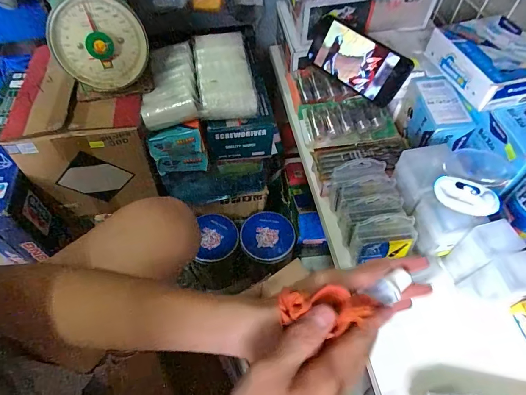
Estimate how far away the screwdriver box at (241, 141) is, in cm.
59.7
